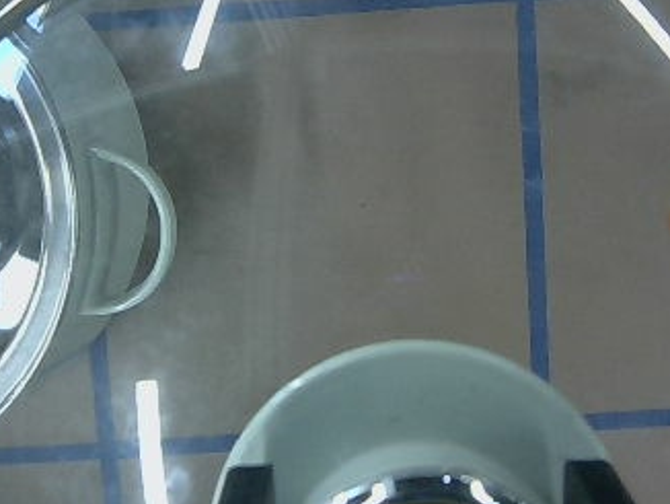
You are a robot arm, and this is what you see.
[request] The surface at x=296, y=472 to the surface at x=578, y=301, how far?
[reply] Close to 39.3 centimetres.
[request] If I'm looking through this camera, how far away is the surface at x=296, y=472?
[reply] Looks like 15.3 centimetres.
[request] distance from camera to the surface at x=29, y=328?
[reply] Looks like 34.8 centimetres.
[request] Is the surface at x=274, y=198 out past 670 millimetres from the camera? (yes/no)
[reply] No
